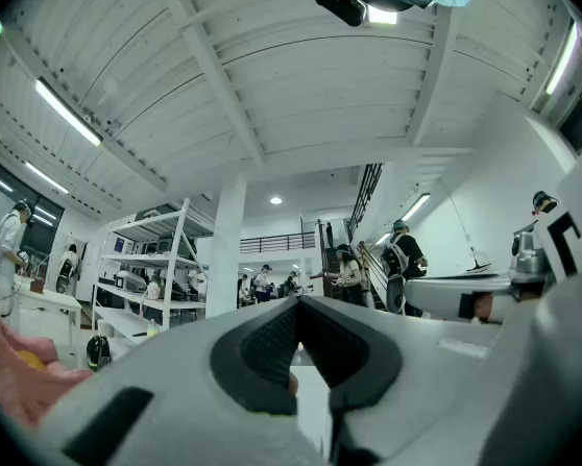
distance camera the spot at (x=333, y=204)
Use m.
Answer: 7.23 metres
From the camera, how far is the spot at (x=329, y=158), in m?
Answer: 1.79 metres
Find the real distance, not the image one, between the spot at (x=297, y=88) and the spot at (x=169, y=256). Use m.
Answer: 1.98 metres
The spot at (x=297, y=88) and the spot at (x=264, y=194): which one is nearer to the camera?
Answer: the spot at (x=297, y=88)
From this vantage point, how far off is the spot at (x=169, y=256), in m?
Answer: 1.17 metres
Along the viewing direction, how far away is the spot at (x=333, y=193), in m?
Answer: 7.29 metres
